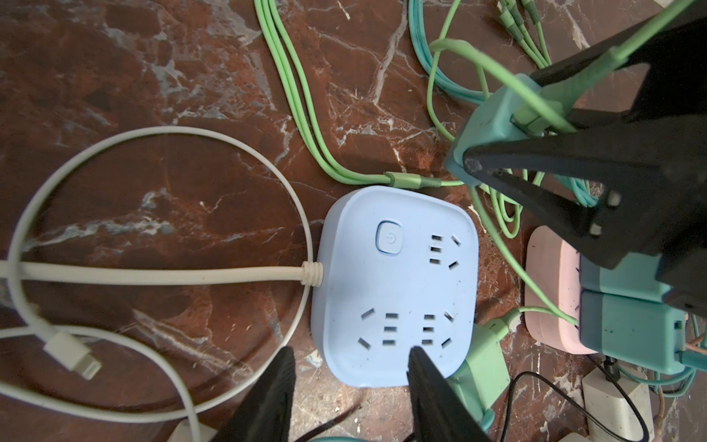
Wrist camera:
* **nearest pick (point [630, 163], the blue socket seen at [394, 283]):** Point [630, 163]
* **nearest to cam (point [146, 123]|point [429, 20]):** Point [146, 123]
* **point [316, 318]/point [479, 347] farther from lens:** Point [479, 347]
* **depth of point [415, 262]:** 13.8 centimeters
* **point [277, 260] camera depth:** 13.9 centimeters
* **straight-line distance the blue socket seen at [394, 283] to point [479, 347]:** 8.2 centimeters
